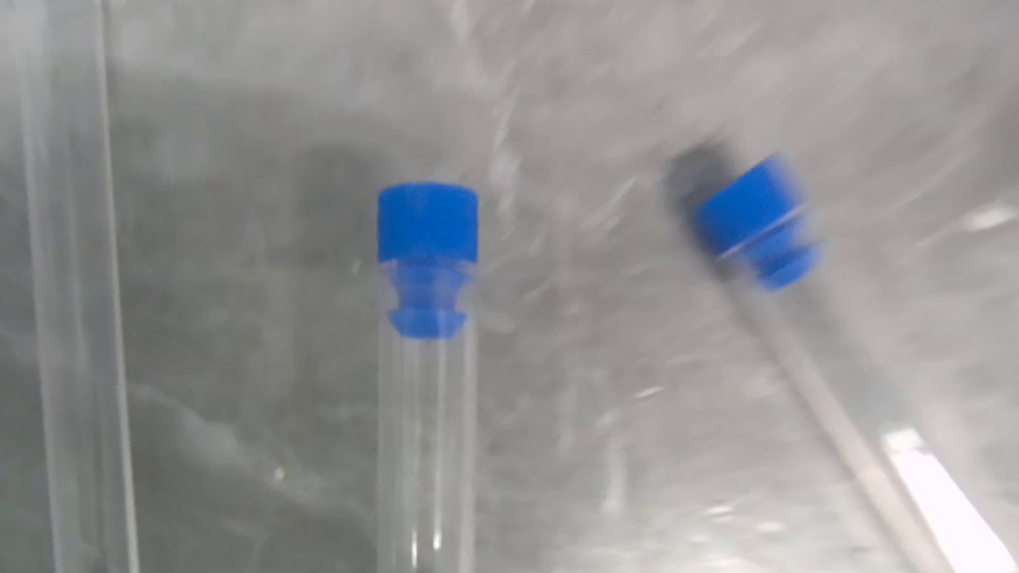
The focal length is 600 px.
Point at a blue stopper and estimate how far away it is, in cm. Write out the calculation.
Position in the image: (753, 217)
Opposite edges: (732, 181), (789, 284)
Size in the image = √((789 − 732)² + (284 − 181)²) = 118 px
Physical size ≈ 2.1 cm
Depth = focal length × physical size / size in the image = 600 × 2.1 / 118 = 10.7 cm
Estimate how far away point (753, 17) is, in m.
0.123
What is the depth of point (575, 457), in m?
0.120
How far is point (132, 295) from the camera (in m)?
0.125
